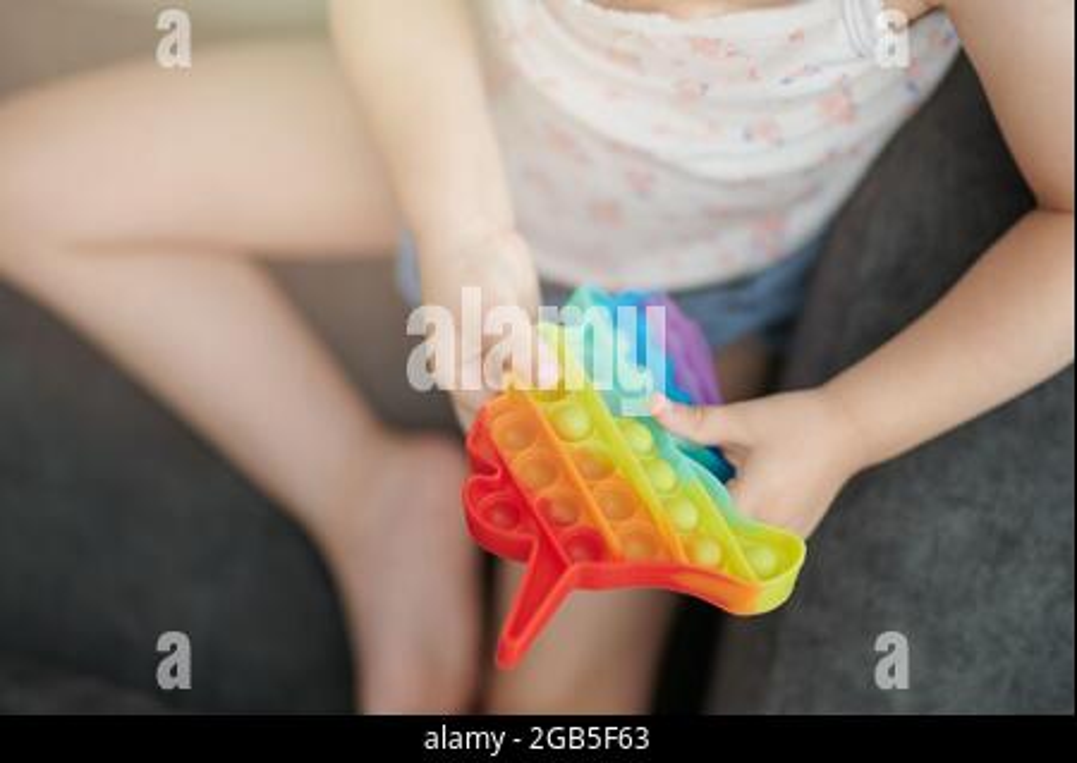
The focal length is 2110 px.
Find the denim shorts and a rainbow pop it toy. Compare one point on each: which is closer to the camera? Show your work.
Denim shorts: pixel (704, 304), depth ≈ 89.2 cm
Rainbow pop it toy: pixel (609, 496), depth ≈ 67.3 cm
Compare the depths: 67.3 < 89.2
Closer to the camera: rainbow pop it toy
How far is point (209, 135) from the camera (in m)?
0.831
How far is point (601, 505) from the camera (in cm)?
67.0
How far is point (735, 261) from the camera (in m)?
0.885
